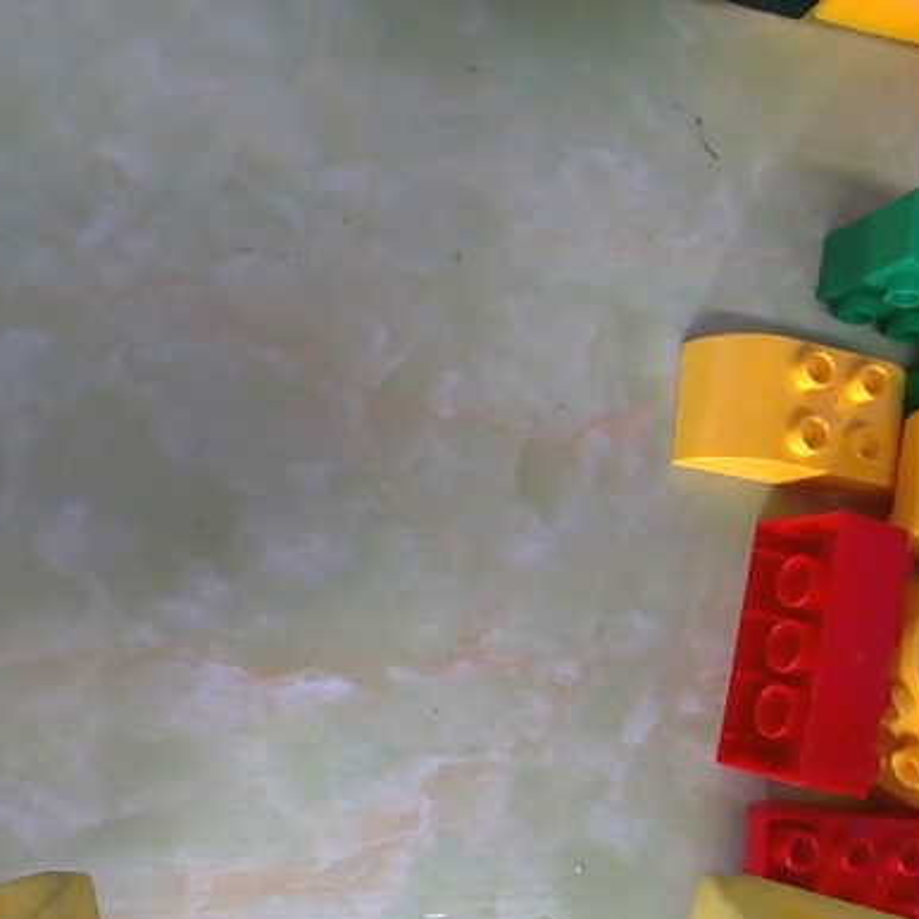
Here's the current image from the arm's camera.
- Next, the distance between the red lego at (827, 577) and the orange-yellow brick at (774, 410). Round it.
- 0.04 m.
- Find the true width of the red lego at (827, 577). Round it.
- 0.04 m.
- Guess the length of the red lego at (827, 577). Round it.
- 0.06 m.
